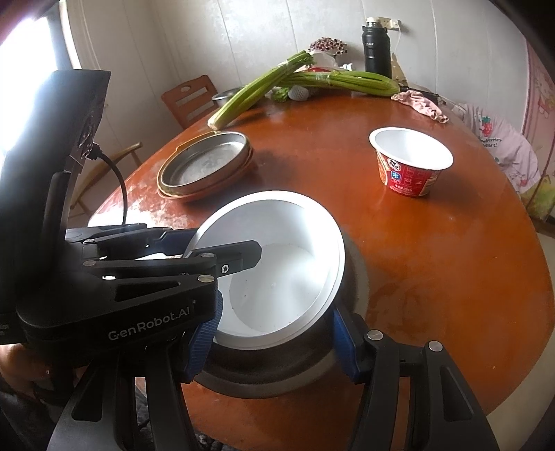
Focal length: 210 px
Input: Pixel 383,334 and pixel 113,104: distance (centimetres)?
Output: 138.1cm
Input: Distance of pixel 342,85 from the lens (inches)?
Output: 19.5in
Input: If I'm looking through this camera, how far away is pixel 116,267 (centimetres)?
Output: 7.3cm
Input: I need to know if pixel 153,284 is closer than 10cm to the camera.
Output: yep
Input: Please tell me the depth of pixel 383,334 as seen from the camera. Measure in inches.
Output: 2.9in
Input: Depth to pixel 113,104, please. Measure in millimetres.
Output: 750mm
